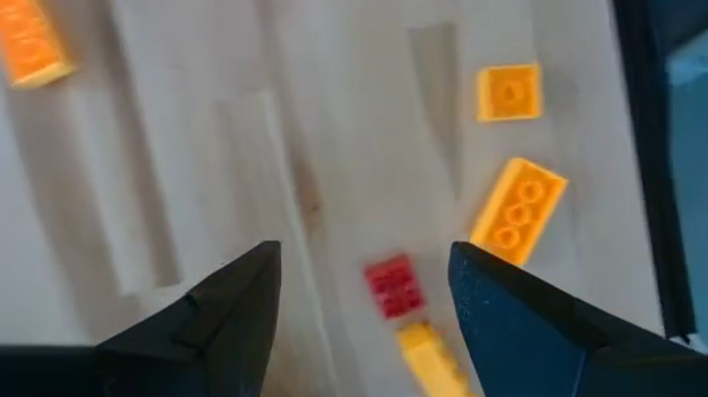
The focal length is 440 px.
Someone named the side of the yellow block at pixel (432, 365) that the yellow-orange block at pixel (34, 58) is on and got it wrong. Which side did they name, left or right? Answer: Right
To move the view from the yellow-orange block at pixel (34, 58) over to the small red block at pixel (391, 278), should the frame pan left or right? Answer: Right
